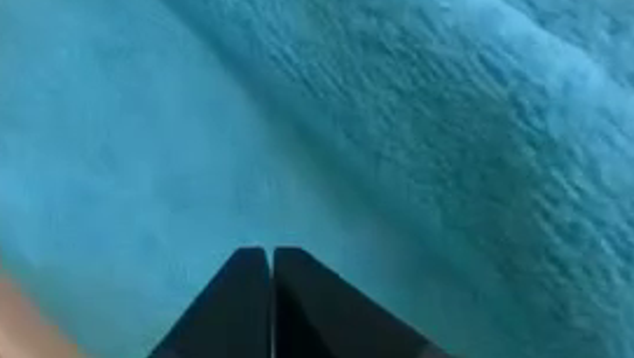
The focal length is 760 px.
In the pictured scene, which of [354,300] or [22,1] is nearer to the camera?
[354,300]

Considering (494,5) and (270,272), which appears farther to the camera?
(494,5)

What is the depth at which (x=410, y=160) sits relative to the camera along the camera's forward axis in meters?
0.139

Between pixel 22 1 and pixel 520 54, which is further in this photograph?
pixel 22 1

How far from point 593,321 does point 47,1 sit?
129 mm

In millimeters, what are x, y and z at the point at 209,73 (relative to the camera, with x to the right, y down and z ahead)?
(-22, -22, 155)

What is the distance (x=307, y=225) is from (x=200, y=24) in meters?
0.047

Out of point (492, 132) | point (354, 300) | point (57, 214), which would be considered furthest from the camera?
point (57, 214)

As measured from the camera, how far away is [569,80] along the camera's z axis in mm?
131

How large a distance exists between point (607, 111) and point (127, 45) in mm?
94

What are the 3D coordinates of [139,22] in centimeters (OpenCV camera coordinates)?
(-3.9, -3.4, 16.0)

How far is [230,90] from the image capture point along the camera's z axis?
15.3 centimetres

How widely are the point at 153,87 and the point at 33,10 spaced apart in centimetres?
3.8

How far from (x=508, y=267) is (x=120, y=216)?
0.255ft

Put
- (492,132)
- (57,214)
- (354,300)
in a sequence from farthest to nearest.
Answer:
(57,214) → (492,132) → (354,300)

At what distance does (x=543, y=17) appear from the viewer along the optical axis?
137 millimetres

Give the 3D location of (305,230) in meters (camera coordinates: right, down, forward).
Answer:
(-0.003, 0.010, 0.146)

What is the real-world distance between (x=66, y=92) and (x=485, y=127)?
0.295 ft

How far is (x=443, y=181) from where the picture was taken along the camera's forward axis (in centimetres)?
13.6

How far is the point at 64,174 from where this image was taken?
16.3cm

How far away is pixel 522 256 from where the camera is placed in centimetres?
13.0

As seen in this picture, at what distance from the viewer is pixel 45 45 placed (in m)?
0.167

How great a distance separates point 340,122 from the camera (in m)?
0.144
